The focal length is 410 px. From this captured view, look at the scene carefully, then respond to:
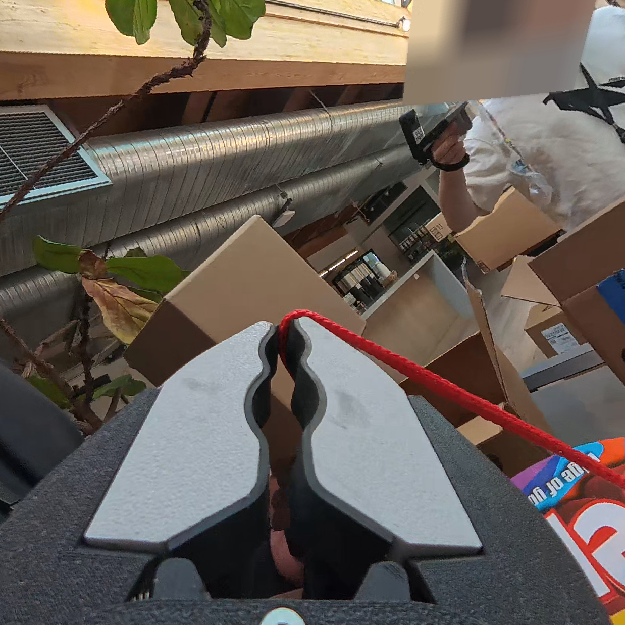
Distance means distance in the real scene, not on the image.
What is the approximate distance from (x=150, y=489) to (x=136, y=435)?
0.015 m

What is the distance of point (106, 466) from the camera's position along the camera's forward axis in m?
0.070

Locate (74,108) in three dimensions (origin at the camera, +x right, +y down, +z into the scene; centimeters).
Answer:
(-141.1, -116.5, 240.9)

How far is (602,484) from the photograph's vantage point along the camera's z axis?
19.9cm

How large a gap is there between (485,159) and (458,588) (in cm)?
121.2

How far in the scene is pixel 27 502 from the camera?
6.2 cm

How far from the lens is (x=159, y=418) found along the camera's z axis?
8.2 centimetres

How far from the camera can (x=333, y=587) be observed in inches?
6.13

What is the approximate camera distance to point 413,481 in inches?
2.87

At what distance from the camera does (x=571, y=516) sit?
182mm

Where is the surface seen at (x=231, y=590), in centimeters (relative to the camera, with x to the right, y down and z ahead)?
(-4.6, 15.5, 20.6)

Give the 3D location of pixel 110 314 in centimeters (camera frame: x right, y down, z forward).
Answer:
(-64.5, 1.5, 123.7)

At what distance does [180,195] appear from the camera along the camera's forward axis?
2848 mm

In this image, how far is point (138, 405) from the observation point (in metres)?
0.085
